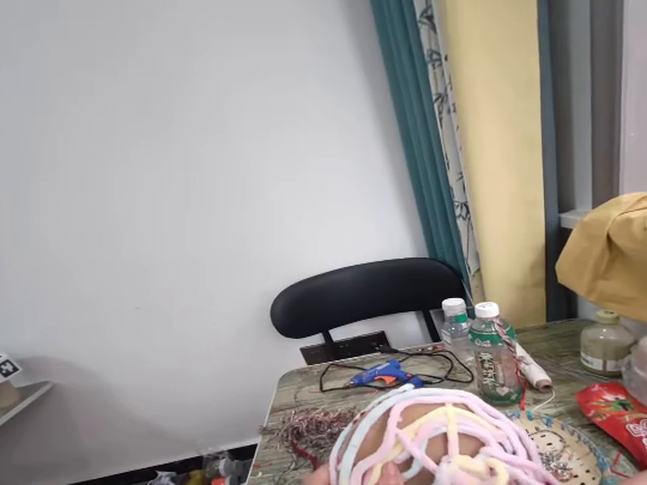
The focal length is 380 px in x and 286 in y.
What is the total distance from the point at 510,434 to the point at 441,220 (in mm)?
684

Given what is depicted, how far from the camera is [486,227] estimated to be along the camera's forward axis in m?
0.684

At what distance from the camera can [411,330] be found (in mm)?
1089

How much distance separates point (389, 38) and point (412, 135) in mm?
210

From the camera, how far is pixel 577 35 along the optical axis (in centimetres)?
59.9

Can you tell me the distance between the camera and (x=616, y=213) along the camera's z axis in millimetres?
538

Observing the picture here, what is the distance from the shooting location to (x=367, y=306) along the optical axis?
884mm

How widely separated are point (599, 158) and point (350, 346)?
0.831m

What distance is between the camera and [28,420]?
1.158 meters

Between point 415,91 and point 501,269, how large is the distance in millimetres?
469

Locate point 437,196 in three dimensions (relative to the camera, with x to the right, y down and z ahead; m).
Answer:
(0.247, -0.124, 0.817)

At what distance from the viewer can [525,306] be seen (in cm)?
75.3

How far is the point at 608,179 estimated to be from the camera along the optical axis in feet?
1.927

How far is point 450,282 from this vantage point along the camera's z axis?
0.882 m

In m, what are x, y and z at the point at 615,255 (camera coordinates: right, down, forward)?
(0.455, 0.026, 0.546)

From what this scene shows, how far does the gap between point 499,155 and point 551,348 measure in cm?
47.3

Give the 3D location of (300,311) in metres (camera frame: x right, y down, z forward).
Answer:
(-0.050, 0.219, 0.873)
